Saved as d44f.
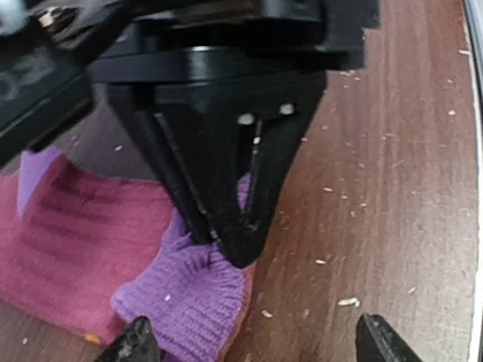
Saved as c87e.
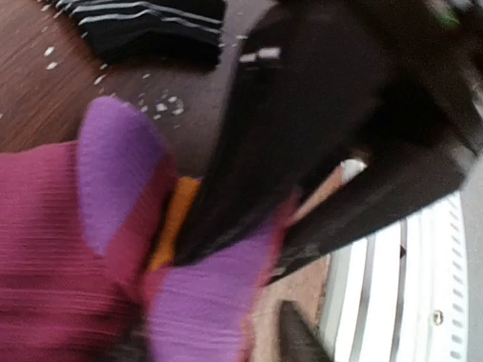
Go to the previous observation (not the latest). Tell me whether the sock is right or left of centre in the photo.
left

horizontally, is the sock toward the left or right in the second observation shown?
left

